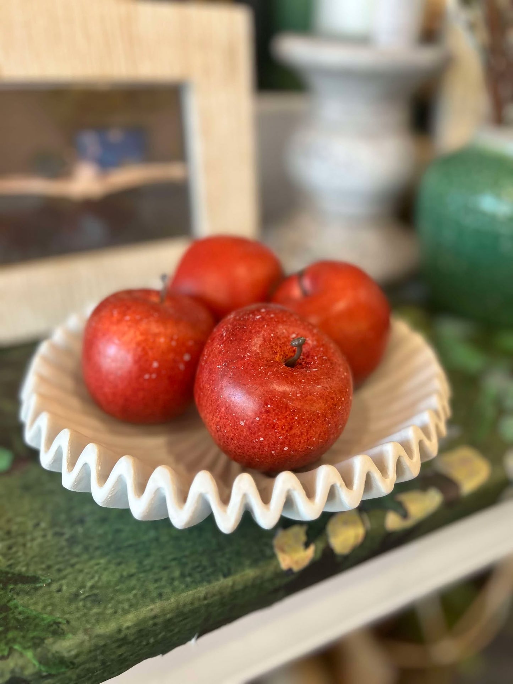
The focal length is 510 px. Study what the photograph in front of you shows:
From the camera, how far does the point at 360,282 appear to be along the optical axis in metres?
0.38

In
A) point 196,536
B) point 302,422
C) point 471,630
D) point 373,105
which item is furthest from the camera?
point 471,630

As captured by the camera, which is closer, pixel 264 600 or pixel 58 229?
pixel 264 600

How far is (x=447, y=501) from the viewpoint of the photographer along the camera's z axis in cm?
38

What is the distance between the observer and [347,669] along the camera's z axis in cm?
68

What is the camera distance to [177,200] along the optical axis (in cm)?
59

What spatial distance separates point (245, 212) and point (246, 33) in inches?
7.5

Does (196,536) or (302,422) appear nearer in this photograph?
(302,422)

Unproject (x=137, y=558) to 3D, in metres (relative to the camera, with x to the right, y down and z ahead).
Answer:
(-0.07, 0.13, 0.32)

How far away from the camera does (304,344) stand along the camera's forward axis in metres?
0.31

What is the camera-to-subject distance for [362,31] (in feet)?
2.06

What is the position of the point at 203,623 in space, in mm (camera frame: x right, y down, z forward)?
(-32, 168, 307)

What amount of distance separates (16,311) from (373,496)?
402 millimetres

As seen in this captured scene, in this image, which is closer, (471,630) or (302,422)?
(302,422)

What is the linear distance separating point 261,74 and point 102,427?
2.09 feet

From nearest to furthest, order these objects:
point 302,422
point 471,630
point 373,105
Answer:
1. point 302,422
2. point 373,105
3. point 471,630

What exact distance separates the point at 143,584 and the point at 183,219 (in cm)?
41

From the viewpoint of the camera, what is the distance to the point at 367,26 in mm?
623

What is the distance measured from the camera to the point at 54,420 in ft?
1.02

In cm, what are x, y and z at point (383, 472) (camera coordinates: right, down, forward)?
(7, 7, 28)

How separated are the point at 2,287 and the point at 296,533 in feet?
1.20

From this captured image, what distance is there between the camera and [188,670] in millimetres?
324

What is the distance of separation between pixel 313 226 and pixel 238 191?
14cm
